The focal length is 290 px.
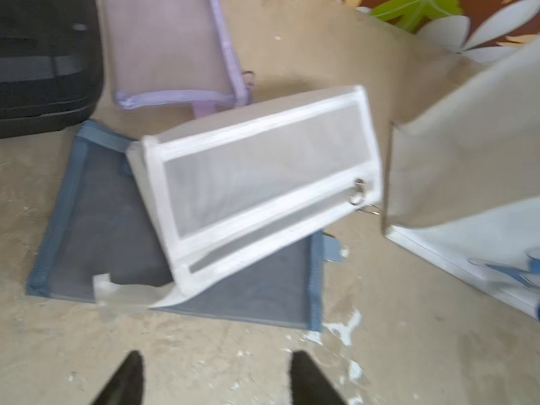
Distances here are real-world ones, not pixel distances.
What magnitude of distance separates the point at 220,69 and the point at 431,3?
0.382m

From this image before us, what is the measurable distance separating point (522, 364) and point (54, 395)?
485 mm

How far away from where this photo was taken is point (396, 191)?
35.1 centimetres

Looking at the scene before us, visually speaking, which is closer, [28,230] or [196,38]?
[28,230]

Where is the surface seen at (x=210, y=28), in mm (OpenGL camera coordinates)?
(-62, 163, -284)

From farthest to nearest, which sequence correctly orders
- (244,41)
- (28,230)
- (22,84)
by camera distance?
(244,41)
(28,230)
(22,84)

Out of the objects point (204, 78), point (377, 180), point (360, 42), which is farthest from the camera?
point (360, 42)

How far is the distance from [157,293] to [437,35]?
58.8cm

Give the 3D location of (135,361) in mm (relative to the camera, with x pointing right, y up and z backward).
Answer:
(-41, -45, -81)

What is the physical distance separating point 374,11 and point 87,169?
47.2 cm

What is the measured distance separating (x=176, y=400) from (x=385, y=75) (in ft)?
1.416

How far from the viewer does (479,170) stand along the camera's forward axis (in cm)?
29.9

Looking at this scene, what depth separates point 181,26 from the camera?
0.268 metres

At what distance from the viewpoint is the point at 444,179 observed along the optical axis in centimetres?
32.3

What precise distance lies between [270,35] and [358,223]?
21.6cm

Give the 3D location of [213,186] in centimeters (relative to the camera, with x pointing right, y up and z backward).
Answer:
(-3.8, 1.0, -18.8)

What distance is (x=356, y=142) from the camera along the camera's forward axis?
275mm

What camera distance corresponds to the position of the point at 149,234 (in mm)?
200

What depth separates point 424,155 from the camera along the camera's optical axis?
1.161ft

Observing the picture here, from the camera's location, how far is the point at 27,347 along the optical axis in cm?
14.5

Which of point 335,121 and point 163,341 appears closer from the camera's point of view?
point 163,341

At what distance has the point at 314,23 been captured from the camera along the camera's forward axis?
0.381 m
